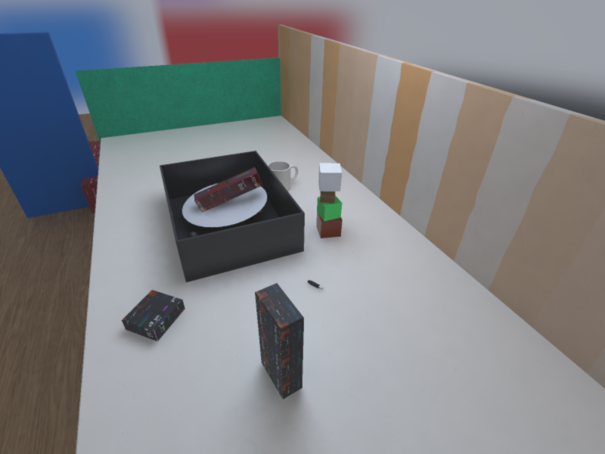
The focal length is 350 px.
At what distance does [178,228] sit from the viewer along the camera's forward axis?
38.37 inches

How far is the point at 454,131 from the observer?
0.79 metres

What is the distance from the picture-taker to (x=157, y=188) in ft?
3.80

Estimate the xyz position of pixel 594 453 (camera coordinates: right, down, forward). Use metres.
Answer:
(0.443, 0.344, 0.526)

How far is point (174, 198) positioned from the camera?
1.10 m

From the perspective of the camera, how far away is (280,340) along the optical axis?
0.49 metres

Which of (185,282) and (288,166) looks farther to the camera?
(288,166)

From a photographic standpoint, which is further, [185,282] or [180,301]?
[185,282]

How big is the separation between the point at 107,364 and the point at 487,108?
882 millimetres

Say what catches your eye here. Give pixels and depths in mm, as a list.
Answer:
- box (228, 190): 960 mm
- block (330, 177): 847 mm
- cube (329, 209): 899 mm

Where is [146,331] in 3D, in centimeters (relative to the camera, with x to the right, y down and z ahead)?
(-30.2, 20.2, 66.8)

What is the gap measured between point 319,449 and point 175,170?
33.22 inches

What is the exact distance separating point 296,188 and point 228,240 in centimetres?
44.2

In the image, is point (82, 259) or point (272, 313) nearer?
point (272, 313)

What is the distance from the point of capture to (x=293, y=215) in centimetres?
82.6

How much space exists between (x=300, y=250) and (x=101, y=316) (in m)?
0.47

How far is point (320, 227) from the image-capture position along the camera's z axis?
938 mm

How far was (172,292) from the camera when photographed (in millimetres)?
780
